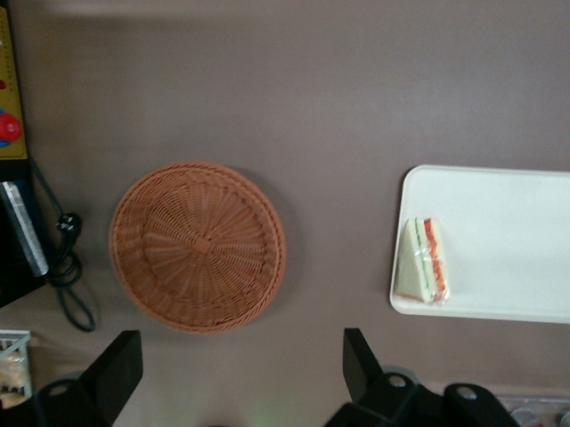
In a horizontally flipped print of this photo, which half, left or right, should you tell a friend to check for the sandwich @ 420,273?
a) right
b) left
b) left
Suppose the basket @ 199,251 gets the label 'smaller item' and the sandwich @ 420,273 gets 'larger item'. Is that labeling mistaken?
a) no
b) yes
b) yes
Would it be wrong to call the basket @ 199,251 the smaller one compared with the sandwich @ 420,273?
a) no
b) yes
b) yes
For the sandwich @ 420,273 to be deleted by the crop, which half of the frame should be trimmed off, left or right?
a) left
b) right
b) right
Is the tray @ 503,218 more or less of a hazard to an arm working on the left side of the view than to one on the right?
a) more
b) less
b) less
